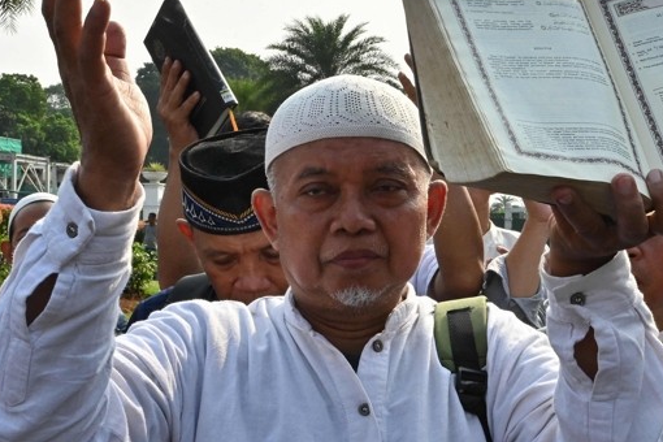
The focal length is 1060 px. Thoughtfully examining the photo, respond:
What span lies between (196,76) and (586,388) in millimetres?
2359

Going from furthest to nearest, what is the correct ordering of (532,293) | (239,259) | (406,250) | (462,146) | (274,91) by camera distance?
(274,91) → (532,293) → (239,259) → (406,250) → (462,146)

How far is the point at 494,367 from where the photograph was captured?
2.36 metres

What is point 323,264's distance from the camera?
2359 millimetres

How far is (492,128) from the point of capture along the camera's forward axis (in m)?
1.74

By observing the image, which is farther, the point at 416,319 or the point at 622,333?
the point at 416,319

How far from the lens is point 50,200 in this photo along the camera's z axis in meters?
5.99

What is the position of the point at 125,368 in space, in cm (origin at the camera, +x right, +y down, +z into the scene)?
(-41, 30, 217)

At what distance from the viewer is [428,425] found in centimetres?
226

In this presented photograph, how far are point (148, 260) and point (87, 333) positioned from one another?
1580 cm

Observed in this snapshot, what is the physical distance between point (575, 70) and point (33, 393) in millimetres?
1129

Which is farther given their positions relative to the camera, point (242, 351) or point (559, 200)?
point (242, 351)

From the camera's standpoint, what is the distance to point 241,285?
141 inches

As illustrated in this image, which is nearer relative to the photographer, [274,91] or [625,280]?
[625,280]

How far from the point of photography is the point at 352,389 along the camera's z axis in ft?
7.51

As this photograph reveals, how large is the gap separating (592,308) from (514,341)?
47cm

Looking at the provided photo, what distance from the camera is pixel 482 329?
2.41 meters

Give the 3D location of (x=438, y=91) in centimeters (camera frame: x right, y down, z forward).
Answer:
(19, -23, 187)

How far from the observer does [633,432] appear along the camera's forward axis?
195 cm

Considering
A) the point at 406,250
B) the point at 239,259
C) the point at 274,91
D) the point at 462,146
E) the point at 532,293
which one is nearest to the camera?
the point at 462,146

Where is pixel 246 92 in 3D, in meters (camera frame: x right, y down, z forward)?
(-3.53, -5.35, 44.81)

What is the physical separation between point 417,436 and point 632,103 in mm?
832

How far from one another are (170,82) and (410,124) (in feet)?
5.75
